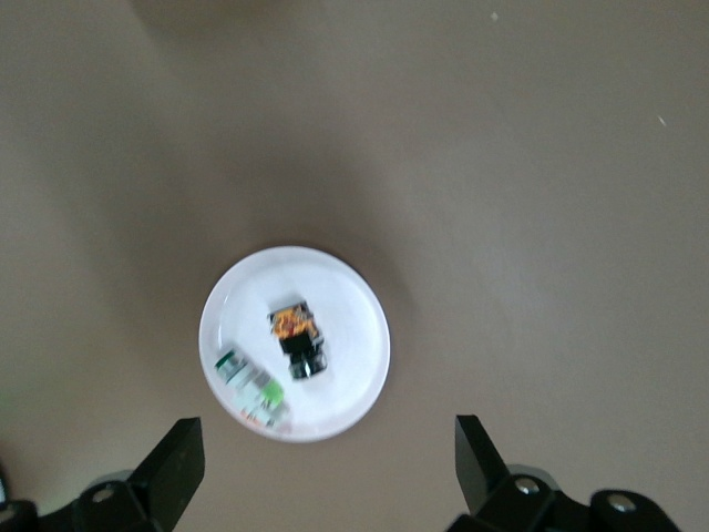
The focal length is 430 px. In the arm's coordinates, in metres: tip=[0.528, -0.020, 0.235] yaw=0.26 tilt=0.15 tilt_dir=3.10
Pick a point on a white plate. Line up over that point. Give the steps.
White plate: pixel (274, 277)
Spot straight below the gripper: (379, 315)
Offset right in the image ≈ -0.099 m
Offset up in the image ≈ 0.034 m
Image right, in the arm's axes = (cos(yaw), sin(yaw)) = (cos(0.26), sin(0.26)) = (0.966, 0.257)
Image up, in the arm's axes = (-sin(yaw), cos(yaw)) = (-0.257, 0.966)
Move = offset right × image right + offset up × image up = -0.099 × (0.966, 0.257) + 0.034 × (-0.257, 0.966) = (-0.104, 0.007) m
New position = tip + move = (0.528, -0.020) + (-0.104, 0.007) = (0.424, -0.013) m
Length of the move = √((-0.104)² + 0.007²) = 0.104 m
Lined up before the move (within 0.02 m)? 0.104 ≥ 0.02, so no
